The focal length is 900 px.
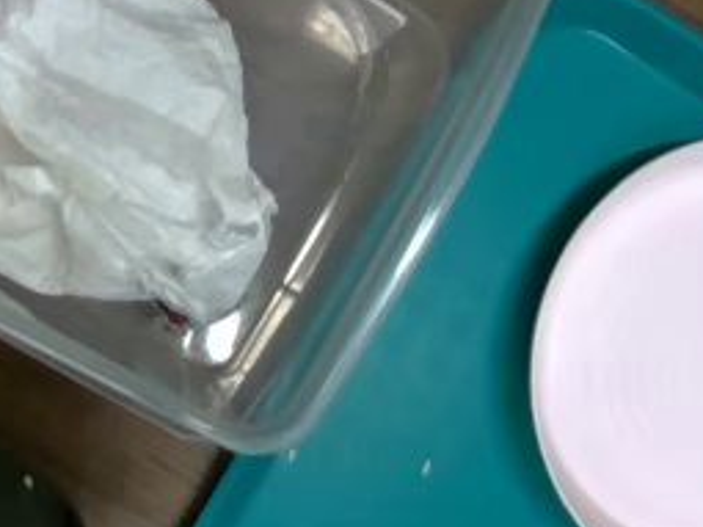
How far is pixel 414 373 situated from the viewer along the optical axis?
0.365 metres

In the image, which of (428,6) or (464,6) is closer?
(464,6)

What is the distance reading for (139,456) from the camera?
33.9 centimetres

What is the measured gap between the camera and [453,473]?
368 mm

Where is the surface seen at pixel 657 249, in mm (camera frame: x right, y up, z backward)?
(124, 5, -391)

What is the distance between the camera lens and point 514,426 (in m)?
0.375

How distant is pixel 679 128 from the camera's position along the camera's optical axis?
1.308 ft

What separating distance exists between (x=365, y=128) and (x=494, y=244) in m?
0.071

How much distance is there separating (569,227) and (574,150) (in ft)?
0.103

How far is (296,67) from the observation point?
0.356m

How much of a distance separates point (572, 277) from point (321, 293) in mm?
103

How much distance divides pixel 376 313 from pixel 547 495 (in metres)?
0.163

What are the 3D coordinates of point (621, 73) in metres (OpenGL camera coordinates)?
(0.108, 0.077, -0.393)

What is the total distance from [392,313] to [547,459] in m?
0.083

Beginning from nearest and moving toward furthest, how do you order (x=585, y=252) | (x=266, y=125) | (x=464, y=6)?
(x=464, y=6)
(x=266, y=125)
(x=585, y=252)

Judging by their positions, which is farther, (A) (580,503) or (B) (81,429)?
(A) (580,503)

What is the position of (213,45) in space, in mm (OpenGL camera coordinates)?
(-47, 74, -308)

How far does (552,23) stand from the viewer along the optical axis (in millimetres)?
384

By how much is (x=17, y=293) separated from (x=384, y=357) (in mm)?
145

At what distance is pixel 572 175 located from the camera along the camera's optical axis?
386 mm

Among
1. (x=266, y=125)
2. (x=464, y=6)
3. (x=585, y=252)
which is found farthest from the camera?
(x=585, y=252)

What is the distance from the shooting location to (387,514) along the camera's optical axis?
0.360 metres

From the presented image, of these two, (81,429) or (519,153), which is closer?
(81,429)
